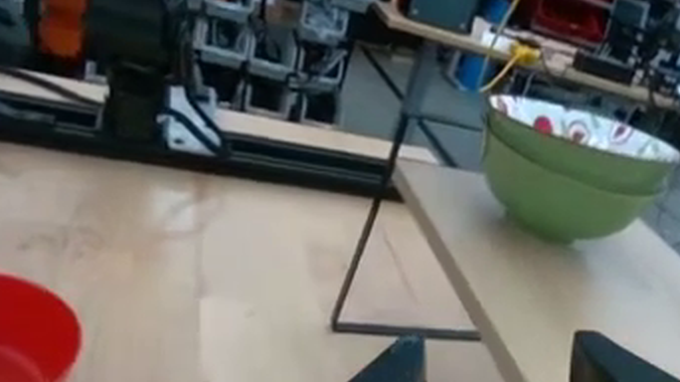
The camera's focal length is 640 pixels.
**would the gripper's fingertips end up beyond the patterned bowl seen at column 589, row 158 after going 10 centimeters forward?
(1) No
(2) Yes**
(1)

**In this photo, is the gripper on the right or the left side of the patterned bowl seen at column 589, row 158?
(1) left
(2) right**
(1)

